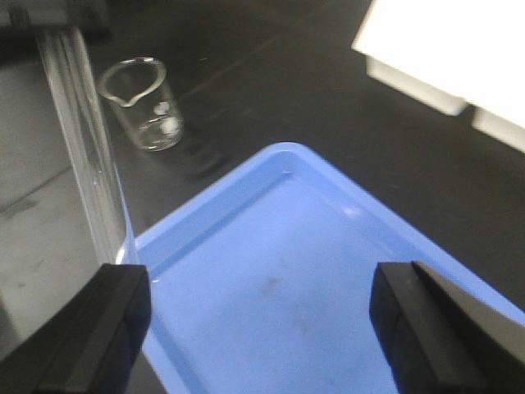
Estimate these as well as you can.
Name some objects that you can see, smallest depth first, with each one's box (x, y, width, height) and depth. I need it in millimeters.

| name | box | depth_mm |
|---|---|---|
| blue plastic tray | [138, 143, 387, 251] | 410 |
| white plastic box | [352, 0, 173, 153] | 490 |
| clear glass beaker | [98, 57, 85, 94] | 522 |

